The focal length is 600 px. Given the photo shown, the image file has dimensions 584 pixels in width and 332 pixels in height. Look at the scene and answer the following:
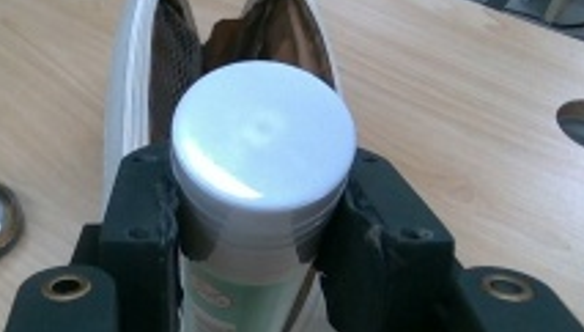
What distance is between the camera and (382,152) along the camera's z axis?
36.8 centimetres

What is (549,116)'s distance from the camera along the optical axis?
40.1 centimetres

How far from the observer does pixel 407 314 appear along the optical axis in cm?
7.9

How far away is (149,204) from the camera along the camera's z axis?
0.265 ft

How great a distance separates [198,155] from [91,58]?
1.170ft

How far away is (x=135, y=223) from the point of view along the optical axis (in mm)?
76

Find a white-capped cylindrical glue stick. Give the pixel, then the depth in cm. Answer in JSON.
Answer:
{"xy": [253, 226], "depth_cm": 8.2}

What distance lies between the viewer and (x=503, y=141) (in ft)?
1.255

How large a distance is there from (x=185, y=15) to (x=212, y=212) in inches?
10.72

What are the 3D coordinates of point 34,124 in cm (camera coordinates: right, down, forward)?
(-16.3, -2.6, 35.7)

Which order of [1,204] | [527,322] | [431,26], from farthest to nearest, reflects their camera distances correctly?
[431,26] → [1,204] → [527,322]

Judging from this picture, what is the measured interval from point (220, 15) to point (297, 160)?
39.0 centimetres

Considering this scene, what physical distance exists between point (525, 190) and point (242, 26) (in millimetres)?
184

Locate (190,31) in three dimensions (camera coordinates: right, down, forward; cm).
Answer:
(-5.8, -7.6, 33.0)

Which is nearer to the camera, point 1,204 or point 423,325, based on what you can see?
point 423,325

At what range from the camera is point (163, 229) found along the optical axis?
0.247ft

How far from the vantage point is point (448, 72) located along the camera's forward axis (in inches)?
16.69

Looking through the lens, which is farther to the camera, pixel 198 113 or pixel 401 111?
pixel 401 111
